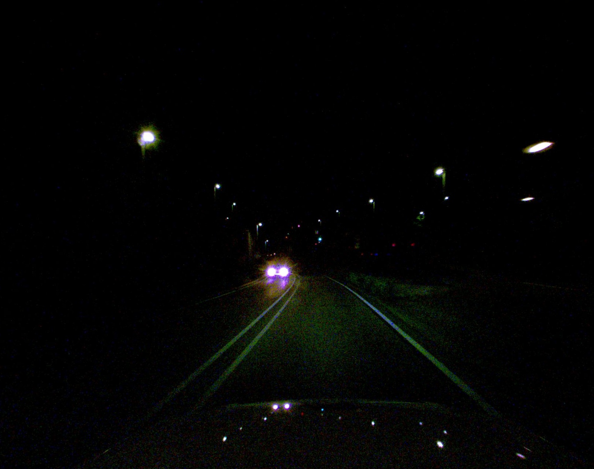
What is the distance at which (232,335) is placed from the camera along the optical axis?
25.5 feet

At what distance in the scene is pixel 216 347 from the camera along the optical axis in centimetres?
666

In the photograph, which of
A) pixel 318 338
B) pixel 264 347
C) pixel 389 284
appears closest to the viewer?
pixel 264 347

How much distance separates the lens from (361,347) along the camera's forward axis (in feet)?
20.4

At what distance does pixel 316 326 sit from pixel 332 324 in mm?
404

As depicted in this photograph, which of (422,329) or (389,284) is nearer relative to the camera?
(422,329)

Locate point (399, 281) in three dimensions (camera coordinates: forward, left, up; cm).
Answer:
(1430, -412, -188)

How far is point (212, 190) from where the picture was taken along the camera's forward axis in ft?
166

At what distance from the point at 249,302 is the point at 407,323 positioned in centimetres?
739

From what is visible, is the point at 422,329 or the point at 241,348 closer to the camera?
the point at 241,348

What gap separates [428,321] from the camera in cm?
785

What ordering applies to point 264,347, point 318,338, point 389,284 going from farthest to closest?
point 389,284, point 318,338, point 264,347

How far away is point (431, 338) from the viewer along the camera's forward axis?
6709 mm

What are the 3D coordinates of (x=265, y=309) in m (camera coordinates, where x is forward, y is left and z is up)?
(11.75, 1.02, -2.43)

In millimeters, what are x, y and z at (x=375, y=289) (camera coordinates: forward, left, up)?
(16618, -3663, -2545)

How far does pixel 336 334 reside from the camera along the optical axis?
7469mm

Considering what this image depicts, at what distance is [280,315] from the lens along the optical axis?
10457 mm

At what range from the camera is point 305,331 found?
7.92 meters

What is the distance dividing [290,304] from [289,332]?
17.8 ft

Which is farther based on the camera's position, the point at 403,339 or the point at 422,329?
the point at 422,329

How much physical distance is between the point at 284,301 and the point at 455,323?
794 cm

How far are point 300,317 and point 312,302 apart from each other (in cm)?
395

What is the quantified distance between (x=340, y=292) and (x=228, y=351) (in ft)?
41.8
